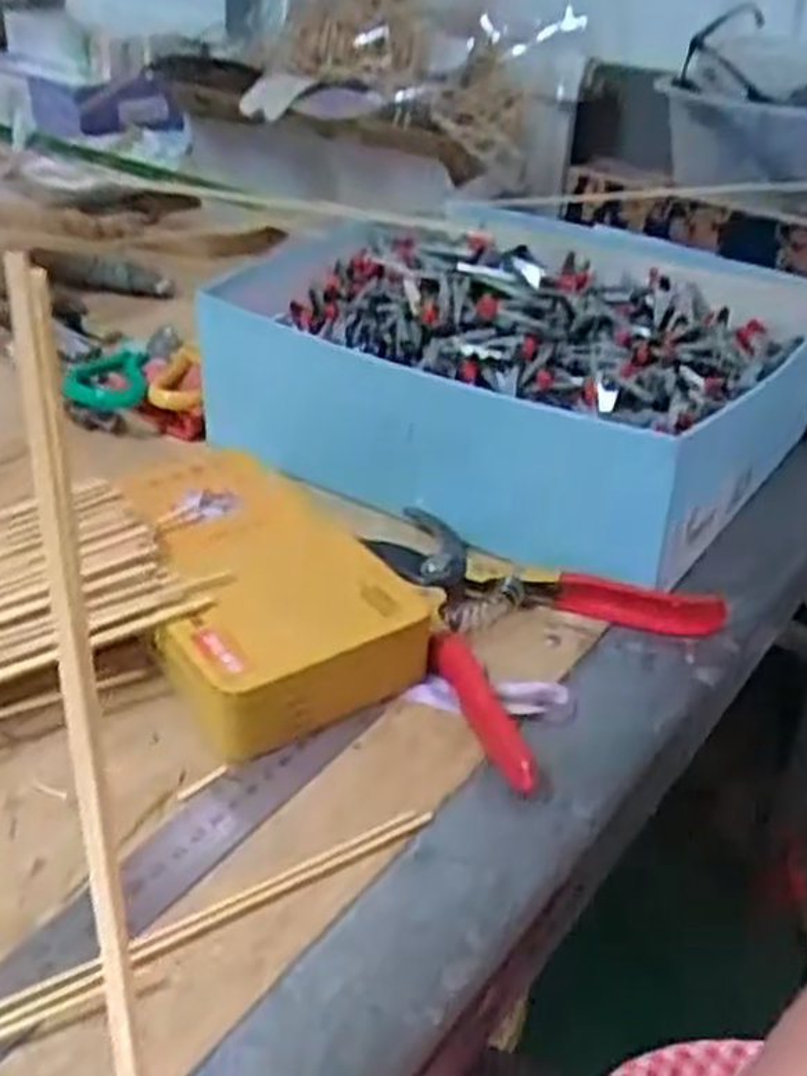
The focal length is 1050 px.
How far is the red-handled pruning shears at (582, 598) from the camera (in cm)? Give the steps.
Edges: (364, 540), (726, 618)
Physical size across the line of sight ≈ 18.3 cm
Size in pixels = √((726 − 364)² + (618 − 540)²) = 370 px
Depth = focal length × physical size / size in pixels = 1050 × 18.3 / 370 = 51.9 cm
